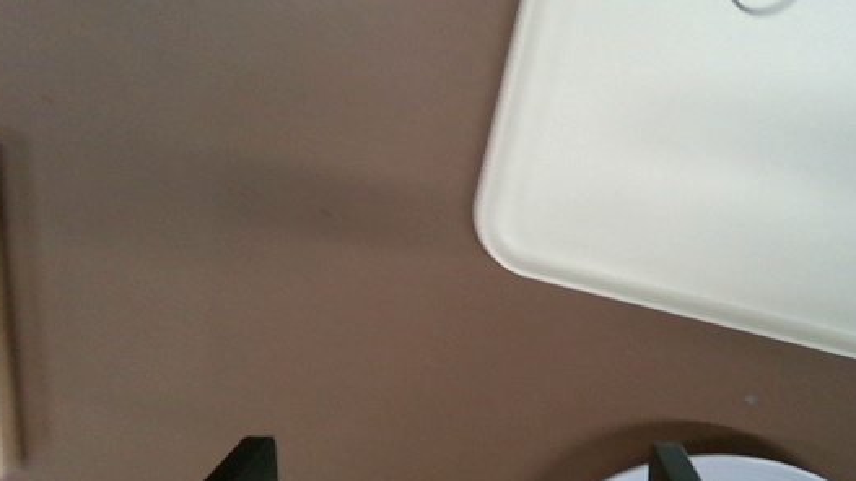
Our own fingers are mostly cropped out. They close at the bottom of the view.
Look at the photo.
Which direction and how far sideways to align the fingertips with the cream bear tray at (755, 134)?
13.6 centimetres to the right, roughly.
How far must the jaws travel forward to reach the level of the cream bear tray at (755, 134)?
15.8 centimetres.
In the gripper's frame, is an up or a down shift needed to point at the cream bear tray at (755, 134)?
It's up.
